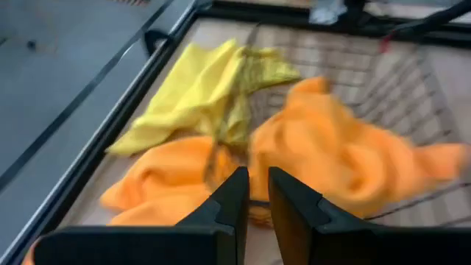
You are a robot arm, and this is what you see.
What's the along-axis gap between the gripper tips and the orange towel at x=360, y=164? In centimetres, please.
Approximately 13.4 centimetres.
What is the projected distance from the fingertips to the yellow microfiber towel at x=187, y=104 along the approach direction? In centimetres, please.
Approximately 28.3 centimetres.
Is the gripper pointing at the yellow microfiber towel at x=187, y=104 tightly enough, meaning within 5 centimetres?
No.
In image terms, is the orange towel at x=360, y=164 left of the end effector?
No.
